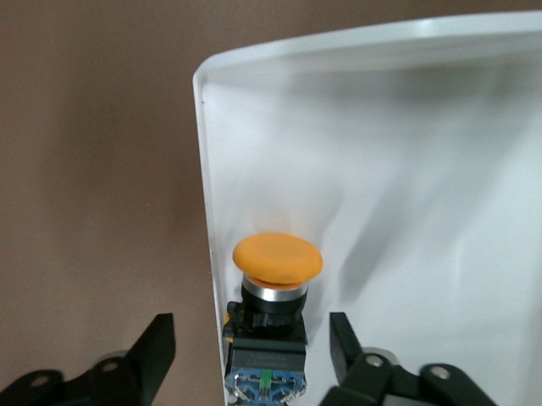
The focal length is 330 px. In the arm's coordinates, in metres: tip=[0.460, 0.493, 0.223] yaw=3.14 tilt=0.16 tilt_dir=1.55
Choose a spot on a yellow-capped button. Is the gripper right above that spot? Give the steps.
Yellow-capped button: pixel (275, 258)
Where the gripper would land: (251, 323)
Offset right in the image: about 0.013 m
Offset up in the image: about 0.042 m
Image right, in the arm's axes = (cos(yaw), sin(yaw)) = (cos(3.14), sin(3.14)) = (-1.000, 0.002)
Image up, in the arm's axes = (-sin(yaw), cos(yaw)) = (-0.002, -1.000)
Move = offset right * image right + offset up * image up = 0.013 * (-1.000, 0.002) + 0.042 * (-0.002, -1.000) = (-0.013, -0.042) m
New position = tip + move = (0.460, 0.493) + (-0.013, -0.042) = (0.447, 0.451) m
Distance to move = sqrt((-0.013)^2 + (-0.042)^2) = 0.044 m
Lined up (within 0.02 m)? 0.044 >= 0.02, so no
